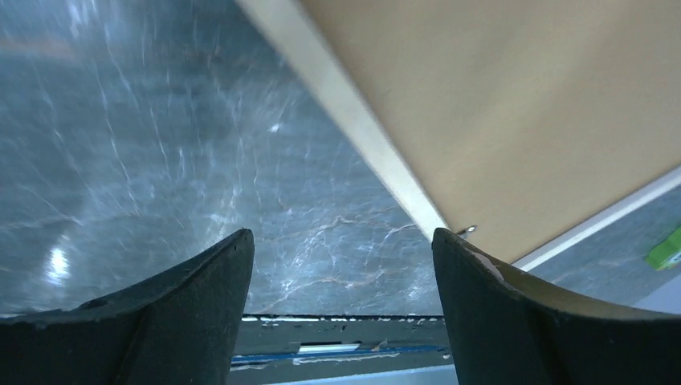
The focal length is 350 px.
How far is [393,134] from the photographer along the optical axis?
192mm

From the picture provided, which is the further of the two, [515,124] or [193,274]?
[515,124]

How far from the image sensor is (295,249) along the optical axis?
0.234 meters

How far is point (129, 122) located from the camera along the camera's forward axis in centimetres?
14.7

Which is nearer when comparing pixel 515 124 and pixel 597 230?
pixel 515 124

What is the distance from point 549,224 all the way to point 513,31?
8.11 inches

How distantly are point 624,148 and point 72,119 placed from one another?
1.162 ft

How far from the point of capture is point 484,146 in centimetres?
22.1

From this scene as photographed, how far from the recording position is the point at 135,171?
0.531ft

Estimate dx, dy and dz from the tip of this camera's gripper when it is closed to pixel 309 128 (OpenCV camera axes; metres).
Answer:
(-0.016, -0.051, 0.026)

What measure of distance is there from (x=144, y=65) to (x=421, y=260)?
236 mm

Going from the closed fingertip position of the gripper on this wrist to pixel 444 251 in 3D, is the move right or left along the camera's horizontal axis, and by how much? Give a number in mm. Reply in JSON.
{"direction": "right", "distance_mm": 38}

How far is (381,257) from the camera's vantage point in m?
0.270

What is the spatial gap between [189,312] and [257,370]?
28.1cm

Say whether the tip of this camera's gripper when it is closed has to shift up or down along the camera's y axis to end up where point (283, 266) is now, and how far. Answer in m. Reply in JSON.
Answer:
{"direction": "down", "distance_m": 0.032}

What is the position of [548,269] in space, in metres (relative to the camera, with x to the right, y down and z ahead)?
(0.228, 0.086, 0.387)

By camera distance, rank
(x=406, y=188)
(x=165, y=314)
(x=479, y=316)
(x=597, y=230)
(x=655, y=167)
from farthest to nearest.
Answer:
(x=597, y=230), (x=655, y=167), (x=406, y=188), (x=479, y=316), (x=165, y=314)

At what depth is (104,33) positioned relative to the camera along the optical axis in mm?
124

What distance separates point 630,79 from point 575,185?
9.3 cm

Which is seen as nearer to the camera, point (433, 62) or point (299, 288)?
point (433, 62)

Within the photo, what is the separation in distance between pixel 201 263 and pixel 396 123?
126mm

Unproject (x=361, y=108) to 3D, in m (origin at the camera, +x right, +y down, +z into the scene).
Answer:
(0.007, -0.041, 0.166)

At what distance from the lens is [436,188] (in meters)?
0.234

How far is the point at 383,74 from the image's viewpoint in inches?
6.56

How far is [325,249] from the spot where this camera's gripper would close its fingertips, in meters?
0.097

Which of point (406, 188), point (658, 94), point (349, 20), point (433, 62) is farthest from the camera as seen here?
point (658, 94)

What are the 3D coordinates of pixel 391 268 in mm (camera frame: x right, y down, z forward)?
(37, 61, 285)
